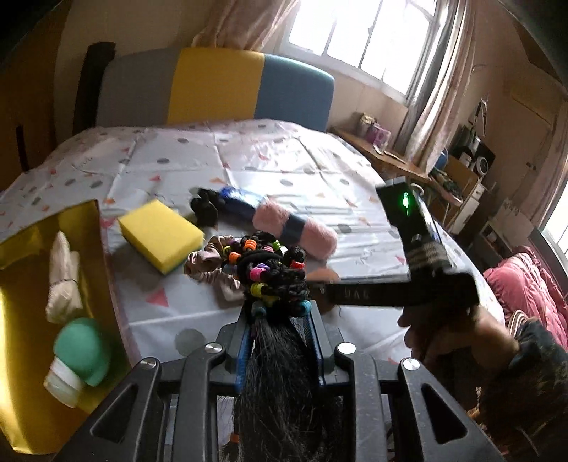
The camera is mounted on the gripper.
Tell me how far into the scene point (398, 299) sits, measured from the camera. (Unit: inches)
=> About 5.3 inches from the camera.
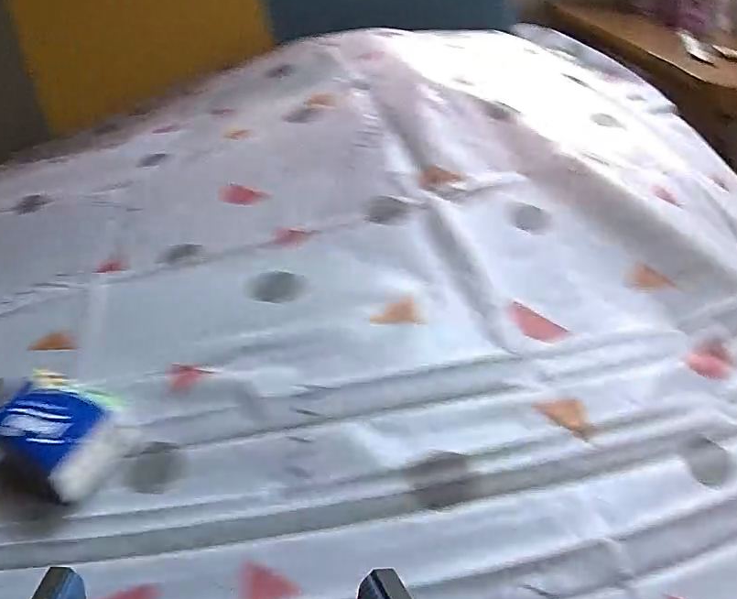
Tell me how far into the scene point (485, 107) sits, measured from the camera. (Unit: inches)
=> About 17.7 inches from the camera.
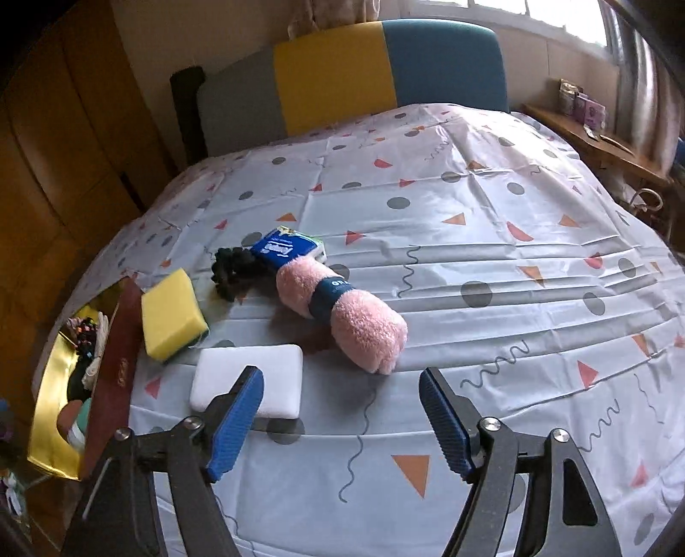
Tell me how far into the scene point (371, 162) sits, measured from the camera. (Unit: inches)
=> About 16.4 inches from the camera.
